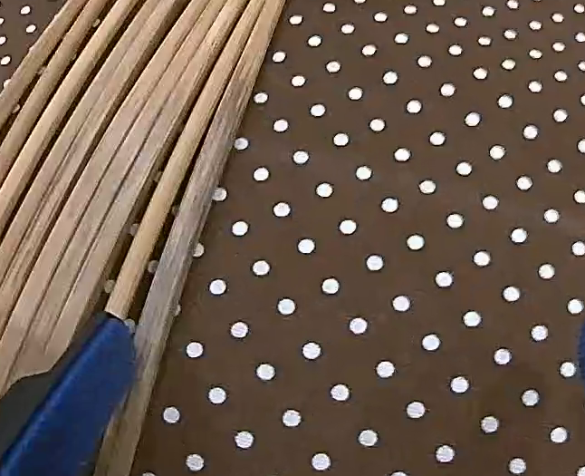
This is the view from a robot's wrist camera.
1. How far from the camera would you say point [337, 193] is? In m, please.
0.141 m
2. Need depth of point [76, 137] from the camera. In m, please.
0.148 m
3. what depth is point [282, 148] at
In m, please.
0.148 m
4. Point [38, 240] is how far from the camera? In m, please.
0.135 m
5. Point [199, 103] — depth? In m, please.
0.152 m
